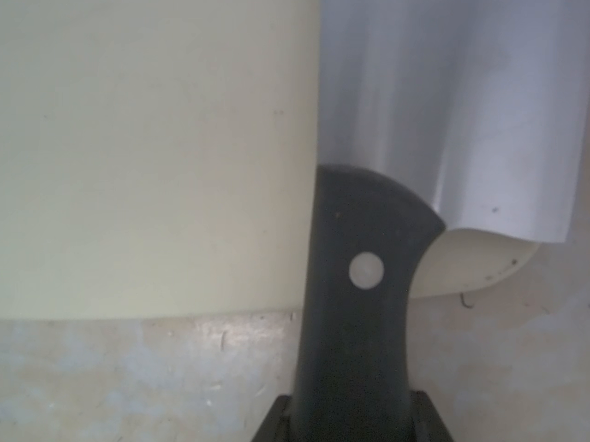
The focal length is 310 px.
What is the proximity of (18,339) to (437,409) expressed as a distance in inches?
5.35

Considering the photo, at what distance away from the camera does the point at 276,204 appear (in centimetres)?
8.9

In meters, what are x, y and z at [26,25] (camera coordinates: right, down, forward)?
(-0.070, -0.049, 0.096)

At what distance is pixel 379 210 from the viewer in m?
0.07

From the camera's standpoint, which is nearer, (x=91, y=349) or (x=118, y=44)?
(x=118, y=44)

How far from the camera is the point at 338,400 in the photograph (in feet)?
0.24

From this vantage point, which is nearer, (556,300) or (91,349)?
(556,300)

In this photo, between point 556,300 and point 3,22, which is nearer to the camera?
point 556,300

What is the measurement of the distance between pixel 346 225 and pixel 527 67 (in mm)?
60

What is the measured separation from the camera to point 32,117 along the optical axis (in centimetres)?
10.1

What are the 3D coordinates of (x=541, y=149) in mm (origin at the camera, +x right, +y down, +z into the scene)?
(65, -18, 72)

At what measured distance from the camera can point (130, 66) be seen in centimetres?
9.1

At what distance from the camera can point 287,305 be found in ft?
0.30

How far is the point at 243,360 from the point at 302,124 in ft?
0.22

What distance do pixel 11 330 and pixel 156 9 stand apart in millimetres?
105

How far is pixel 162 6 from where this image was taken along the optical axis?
8.6 centimetres

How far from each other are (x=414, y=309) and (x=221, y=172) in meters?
0.07

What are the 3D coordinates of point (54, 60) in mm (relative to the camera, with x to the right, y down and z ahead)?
(-64, -41, 96)

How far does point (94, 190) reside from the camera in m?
0.10

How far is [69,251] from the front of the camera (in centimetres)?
10.7

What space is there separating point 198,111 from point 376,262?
0.200 ft
